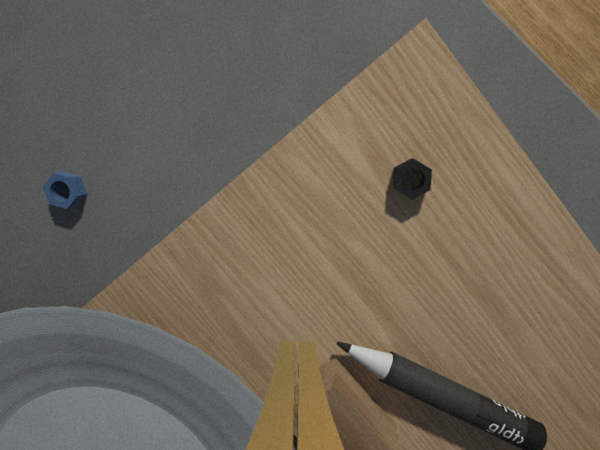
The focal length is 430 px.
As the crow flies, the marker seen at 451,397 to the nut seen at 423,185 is 10 centimetres.
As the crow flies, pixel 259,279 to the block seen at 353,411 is 8 centimetres.
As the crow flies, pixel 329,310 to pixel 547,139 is 13 centimetres.
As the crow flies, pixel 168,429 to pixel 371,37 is 23 centimetres.
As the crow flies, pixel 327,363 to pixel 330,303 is 3 centimetres.
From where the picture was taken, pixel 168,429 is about 24 centimetres away.
